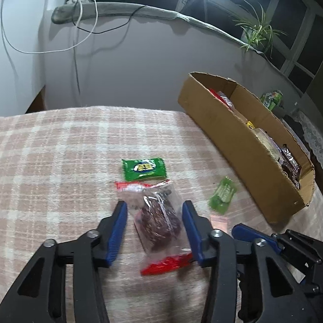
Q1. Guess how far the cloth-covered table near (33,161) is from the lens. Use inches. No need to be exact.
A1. 5

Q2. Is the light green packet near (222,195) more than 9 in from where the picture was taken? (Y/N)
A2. N

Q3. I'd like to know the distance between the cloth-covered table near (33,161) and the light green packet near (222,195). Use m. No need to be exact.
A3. 0.21

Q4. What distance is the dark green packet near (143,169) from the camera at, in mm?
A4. 149

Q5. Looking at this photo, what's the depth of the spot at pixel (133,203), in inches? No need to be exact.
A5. 4

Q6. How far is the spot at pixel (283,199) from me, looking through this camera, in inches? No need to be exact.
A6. 5

